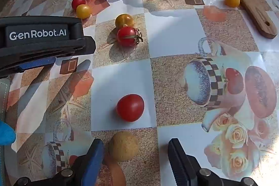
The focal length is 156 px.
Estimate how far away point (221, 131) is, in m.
0.12
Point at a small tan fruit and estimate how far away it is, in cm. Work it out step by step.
Pixel: (123, 146)
Edge pixels: (113, 135), (133, 157)
Size in pixels = √((133 − 113)² + (157 − 135)²) = 30 px
Real size ≈ 2.4 cm
Depth = focal length × real size / size in pixels = 156 × 2.4 / 30 = 12.5 cm
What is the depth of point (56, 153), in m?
0.15
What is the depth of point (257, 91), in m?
0.12
